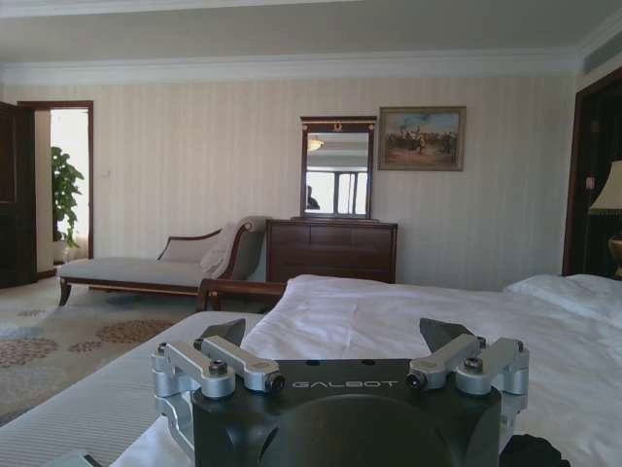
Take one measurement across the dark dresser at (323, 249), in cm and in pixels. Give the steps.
Actual size ≈ 112.6 cm
Edges: (266, 249), (394, 250)
Size in pixels = √((394 − 266)² + (250 − 249)²) = 128 px
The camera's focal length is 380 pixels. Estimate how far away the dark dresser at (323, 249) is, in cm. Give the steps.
Depth = focal length × actual size ÷ size in pixels = 380 × 112.6 ÷ 128 = 334.3 cm
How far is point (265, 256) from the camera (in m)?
3.772
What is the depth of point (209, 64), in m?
3.868
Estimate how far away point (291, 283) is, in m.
1.830
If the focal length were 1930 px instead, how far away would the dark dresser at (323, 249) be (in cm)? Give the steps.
Depth = focal length × actual size ÷ size in pixels = 1930 × 112.6 ÷ 128 = 1697.8 cm
